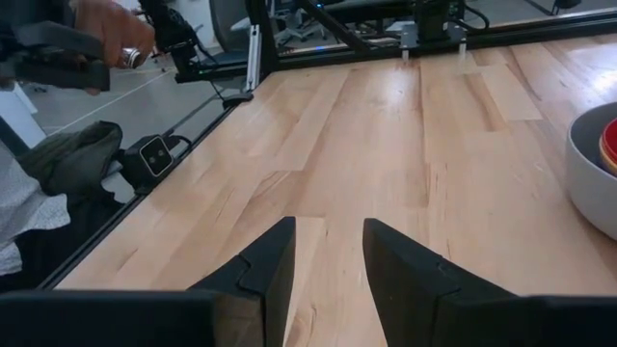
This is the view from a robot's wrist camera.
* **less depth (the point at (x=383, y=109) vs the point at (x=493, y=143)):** point at (x=493, y=143)
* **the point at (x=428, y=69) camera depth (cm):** 56.0
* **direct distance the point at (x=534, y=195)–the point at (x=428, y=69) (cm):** 35.0
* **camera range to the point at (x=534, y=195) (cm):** 27.9
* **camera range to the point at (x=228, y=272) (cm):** 6.5
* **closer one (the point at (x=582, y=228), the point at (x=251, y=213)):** point at (x=582, y=228)
